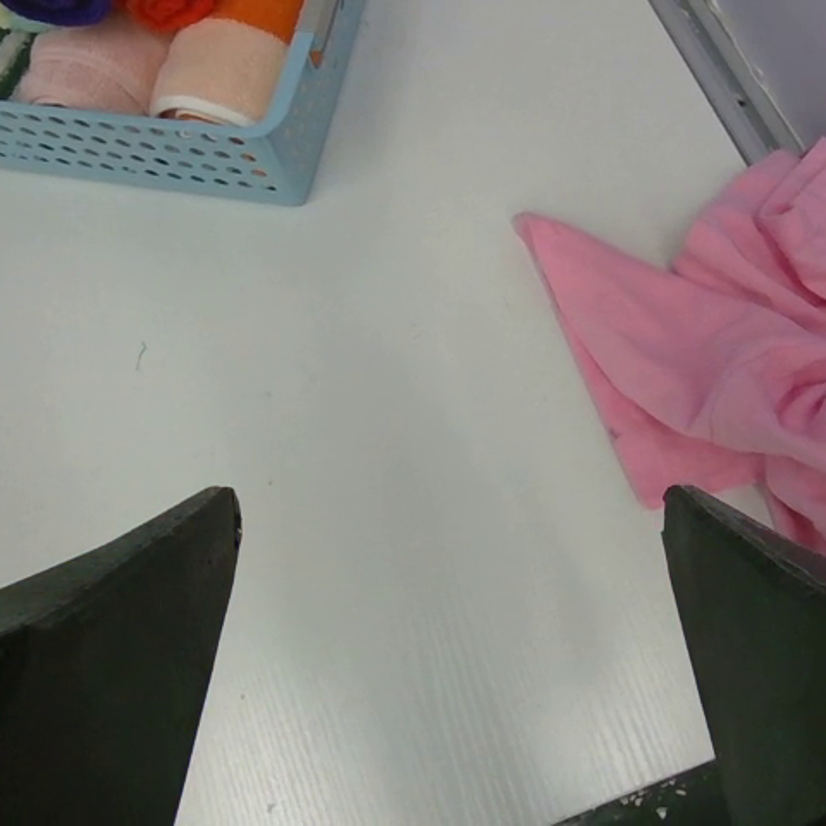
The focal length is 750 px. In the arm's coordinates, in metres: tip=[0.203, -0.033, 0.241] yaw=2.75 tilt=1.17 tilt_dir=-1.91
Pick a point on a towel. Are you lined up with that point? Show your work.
Towel: pixel (795, 365)
Going straight down, the gripper lands at: (503, 576)
Offset right in the image ~ 0.136 m
Offset up in the image ~ 0.088 m
Image right, in the arm's axes = (cos(yaw), sin(yaw)) = (cos(2.75), sin(2.75)) = (-0.924, 0.382)
Image up, in the arm's axes = (-sin(yaw), cos(yaw)) = (-0.382, -0.924)
Move = offset right * image right + offset up * image up = 0.136 * (-0.924, 0.382) + 0.088 * (-0.382, -0.924) = (-0.159, -0.029) m
New position = tip + move = (0.203, -0.033) + (-0.159, -0.029) = (0.044, -0.062) m
Length of the move = sqrt((-0.159)**2 + (-0.029)**2) = 0.162 m
Lined up (within 0.02 m)? 0.162 >= 0.02, so no
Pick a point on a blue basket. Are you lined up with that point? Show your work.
Blue basket: pixel (253, 162)
Going straight down, the gripper lands at: (503, 576)
Offset right in the image ~ -0.124 m
Offset up in the image ~ 0.208 m
Image right, in the arm's axes = (cos(yaw), sin(yaw)) = (cos(2.75), sin(2.75)) = (-0.924, 0.382)
Image up, in the arm's axes = (-sin(yaw), cos(yaw)) = (-0.382, -0.924)
Move = offset right * image right + offset up * image up = -0.124 * (-0.924, 0.382) + 0.208 * (-0.382, -0.924) = (0.035, -0.240) m
New position = tip + move = (0.203, -0.033) + (0.035, -0.240) = (0.238, -0.273) m
Length of the move = sqrt(0.035**2 + (-0.240)**2) = 0.243 m
Lined up (within 0.02 m)? 0.243 >= 0.02, so no
